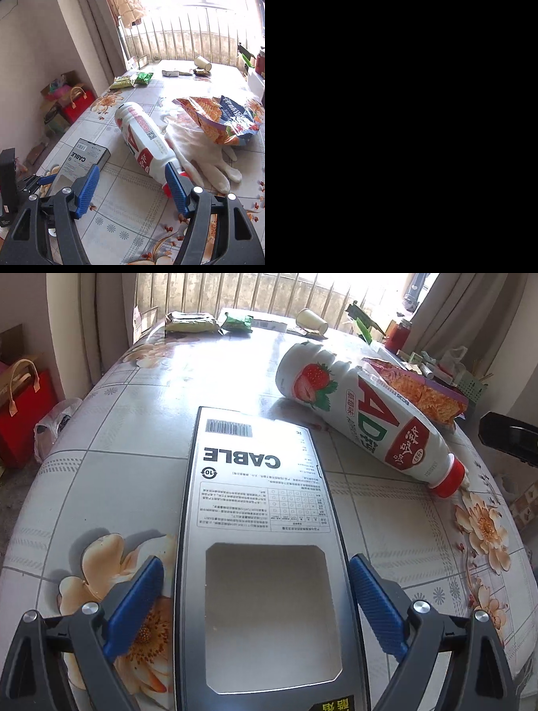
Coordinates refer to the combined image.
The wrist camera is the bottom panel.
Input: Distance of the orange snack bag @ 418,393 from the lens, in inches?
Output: 9 inches
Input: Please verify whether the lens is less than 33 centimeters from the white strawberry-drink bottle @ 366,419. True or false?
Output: true
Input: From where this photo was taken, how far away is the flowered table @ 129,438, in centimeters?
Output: 16 centimeters
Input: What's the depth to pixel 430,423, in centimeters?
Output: 18 centimeters
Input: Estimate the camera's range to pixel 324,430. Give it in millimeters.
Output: 222 millimeters
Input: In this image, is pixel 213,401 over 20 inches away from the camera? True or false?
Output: false
